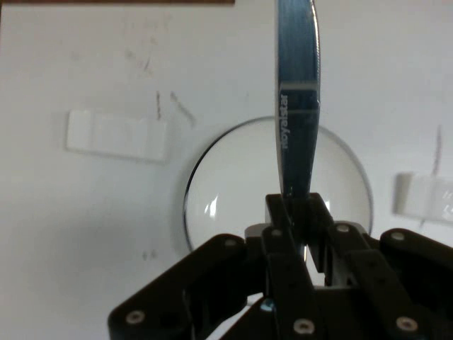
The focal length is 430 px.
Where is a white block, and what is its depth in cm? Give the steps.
Position in the image: (139, 138)
Edges: (68, 129), (166, 142)
Span in pixels = √((166 − 68)² + (142 − 129)²) = 99 px
Actual span ≈ 10.3 cm
Depth = focal length × actual span ÷ span in pixels = 430 × 10.3 ÷ 99 = 44.7 cm
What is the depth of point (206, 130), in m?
0.453
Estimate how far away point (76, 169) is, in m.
0.454
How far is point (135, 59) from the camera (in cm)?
46.3
